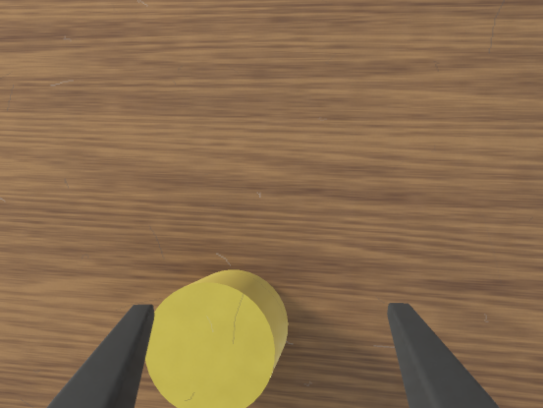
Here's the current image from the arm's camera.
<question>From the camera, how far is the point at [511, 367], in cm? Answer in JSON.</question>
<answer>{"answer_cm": 19.8}</answer>
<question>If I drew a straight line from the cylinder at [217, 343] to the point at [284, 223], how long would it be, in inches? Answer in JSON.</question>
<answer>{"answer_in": 2.3}</answer>
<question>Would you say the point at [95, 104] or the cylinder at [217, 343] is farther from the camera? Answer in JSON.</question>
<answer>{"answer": "point at [95, 104]"}</answer>
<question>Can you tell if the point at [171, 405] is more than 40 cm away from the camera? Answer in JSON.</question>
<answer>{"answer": false}</answer>
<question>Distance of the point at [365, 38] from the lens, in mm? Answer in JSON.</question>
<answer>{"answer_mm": 208}</answer>
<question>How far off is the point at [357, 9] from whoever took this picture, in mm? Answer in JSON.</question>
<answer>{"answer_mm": 208}</answer>
